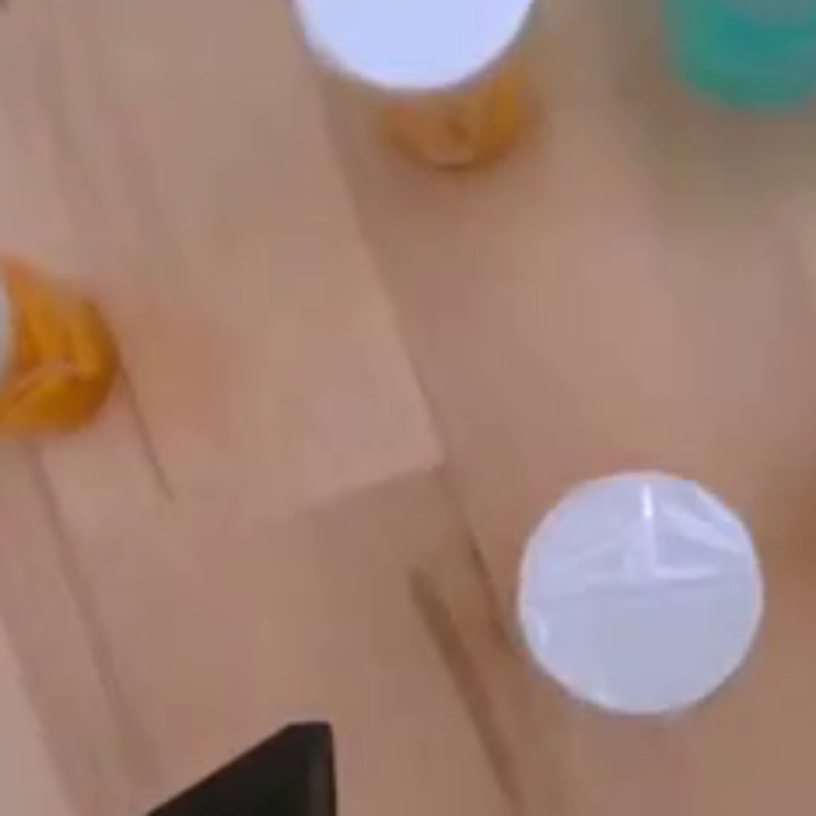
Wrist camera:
Width-wise, the white-capped bottle comes in at 0.043 metres.
The white-capped bottle appears at a camera distance of 0.203 metres.
